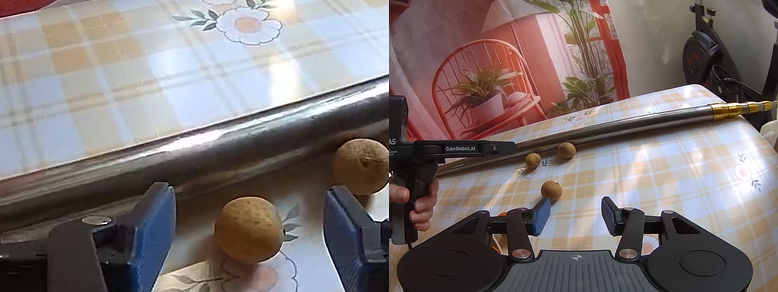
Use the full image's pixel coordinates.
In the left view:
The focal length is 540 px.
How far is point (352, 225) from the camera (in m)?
0.113
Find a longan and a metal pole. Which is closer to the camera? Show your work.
Longan: at (248, 227), depth: about 19.5 cm
Metal pole: at (258, 118), depth: about 22.5 cm
Comparison: 19.5 < 22.5
Answer: longan
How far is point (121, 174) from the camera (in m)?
0.196
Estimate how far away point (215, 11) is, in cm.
33.2
